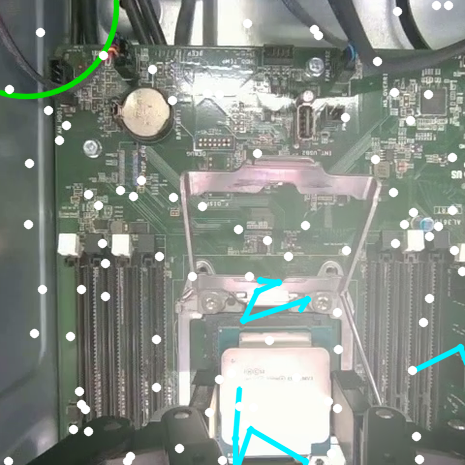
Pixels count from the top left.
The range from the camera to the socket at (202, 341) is 17 cm.
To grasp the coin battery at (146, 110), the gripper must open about 2 cm.
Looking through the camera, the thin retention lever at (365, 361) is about 17 cm away.
